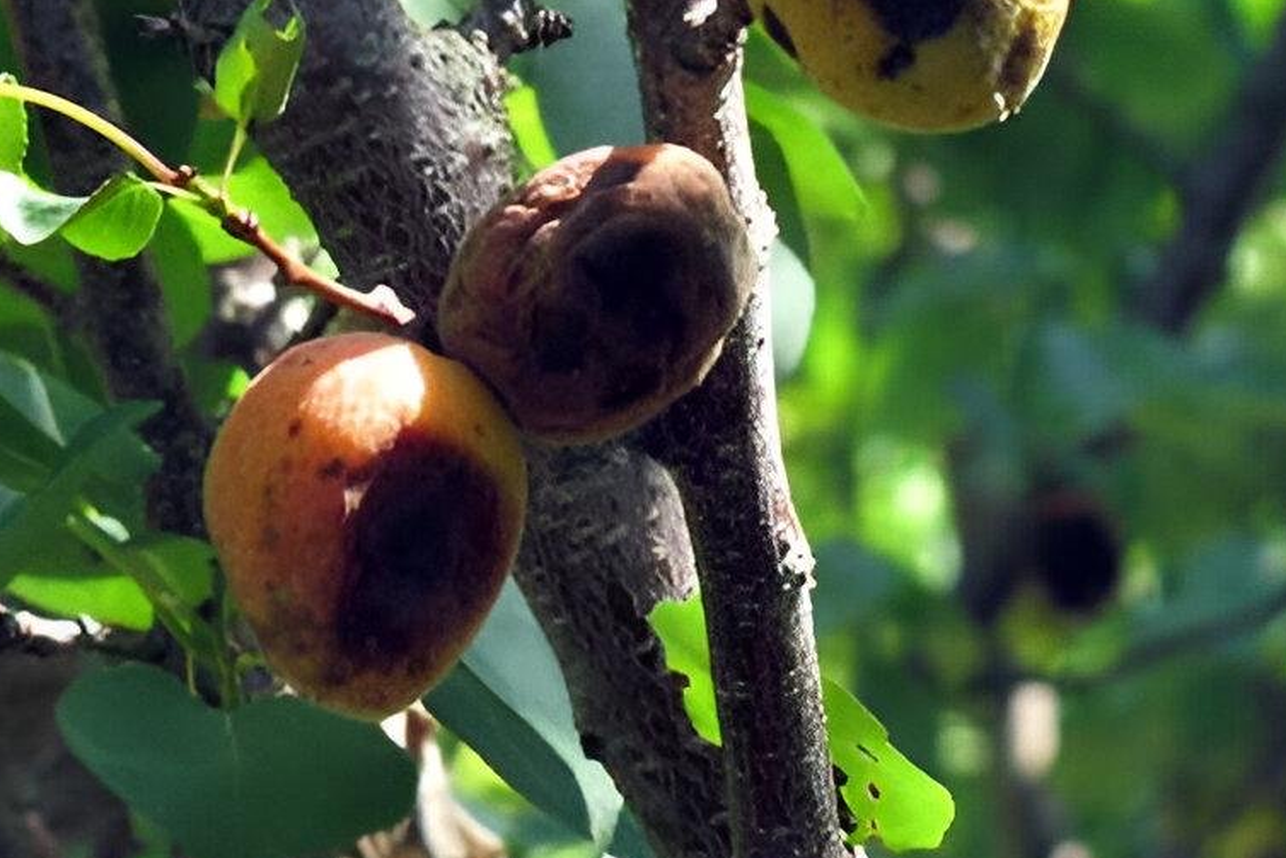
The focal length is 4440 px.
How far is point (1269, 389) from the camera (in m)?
1.256
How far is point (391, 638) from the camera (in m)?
0.496
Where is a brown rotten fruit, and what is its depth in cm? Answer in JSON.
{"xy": [365, 514], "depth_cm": 48.8}
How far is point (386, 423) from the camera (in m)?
0.492
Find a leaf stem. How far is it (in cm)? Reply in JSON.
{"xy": [203, 195], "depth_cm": 51.8}
